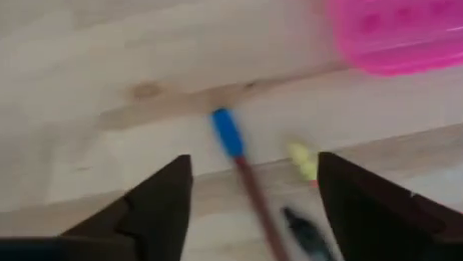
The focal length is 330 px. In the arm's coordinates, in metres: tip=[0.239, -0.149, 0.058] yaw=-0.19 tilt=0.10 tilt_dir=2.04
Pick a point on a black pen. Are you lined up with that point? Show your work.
Black pen: pixel (308, 237)
Going straight down, the gripper lands at: (250, 109)
Error right in the image ≈ 0.035 m
Error up in the image ≈ -0.075 m
Image right, in the arm's axes = (cos(yaw), sin(yaw)) = (cos(-0.19), sin(-0.19)) = (0.982, -0.189)
Image up, in the arm's axes = (-sin(yaw), cos(yaw)) = (0.189, 0.982)
Move = error right × image right + error up × image up = 0.035 × (0.982, -0.189) + (-0.075) × (0.189, 0.982) = (0.020, -0.080) m
New position = tip + move = (0.239, -0.149) + (0.020, -0.080) = (0.259, -0.229) m
Distance to move = √(0.020² + (-0.080)²) = 0.082 m
Lined up (within 0.02 m)? 0.082 ≥ 0.02, so no
